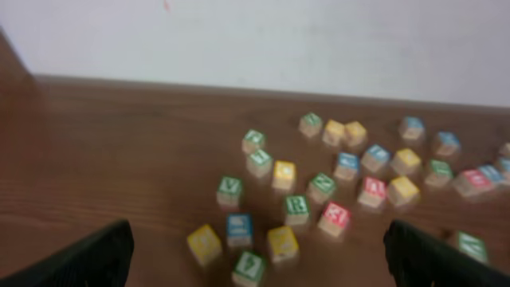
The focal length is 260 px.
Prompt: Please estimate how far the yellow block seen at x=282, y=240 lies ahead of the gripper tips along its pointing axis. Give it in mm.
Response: around 163 millimetres

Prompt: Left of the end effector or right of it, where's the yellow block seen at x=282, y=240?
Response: right

